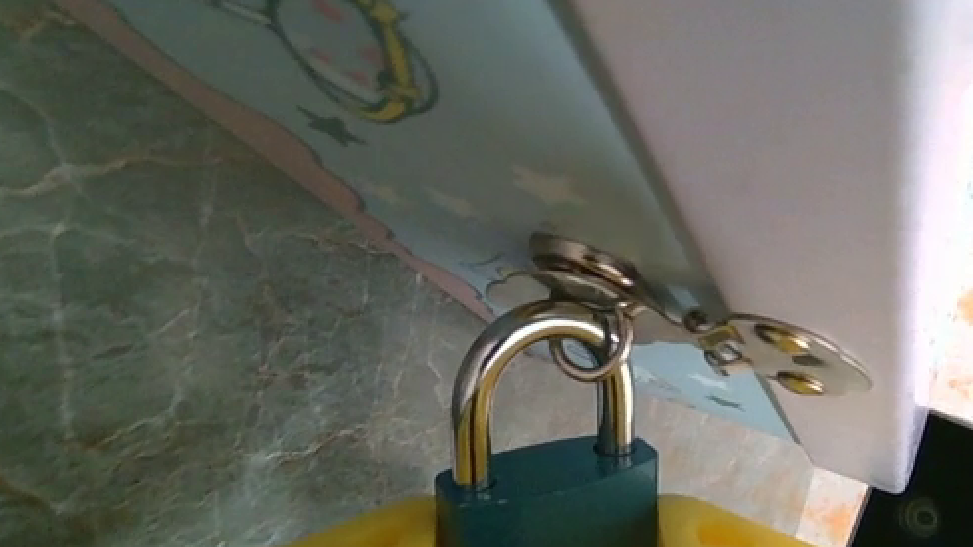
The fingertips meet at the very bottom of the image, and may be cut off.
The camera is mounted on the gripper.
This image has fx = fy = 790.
From the jaws, how far left or right is the metal hasp at column 788, row 355? Roughly is fine.

3cm to the right

the padlock at column 550, row 524 relative to the jaws, all three axes please
Roughly is fine.

0cm to the right, 1cm up, 1cm back

